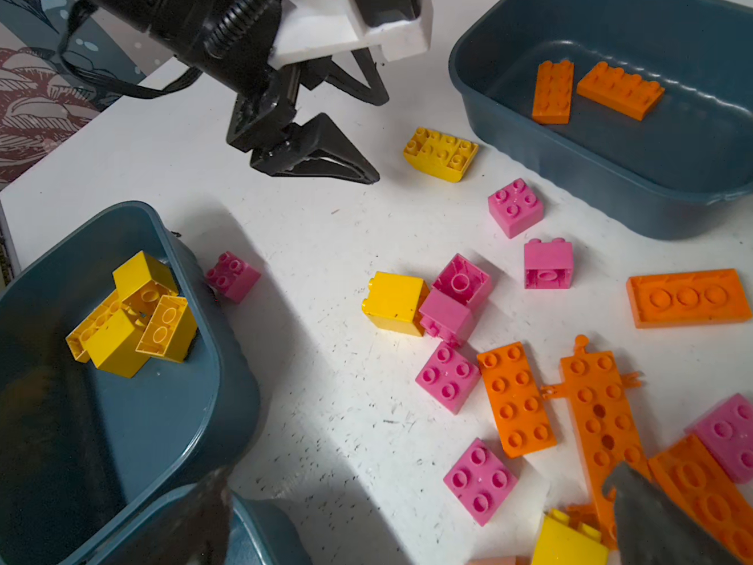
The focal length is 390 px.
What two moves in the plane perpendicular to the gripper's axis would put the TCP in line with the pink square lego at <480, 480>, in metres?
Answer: 0.035 m right, then 0.117 m down.
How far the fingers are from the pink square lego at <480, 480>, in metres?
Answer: Around 0.149 m.
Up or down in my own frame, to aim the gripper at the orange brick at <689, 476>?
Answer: Down.
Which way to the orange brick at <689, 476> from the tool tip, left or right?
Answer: Right.
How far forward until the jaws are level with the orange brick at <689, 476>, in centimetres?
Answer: Around 7.5 cm.
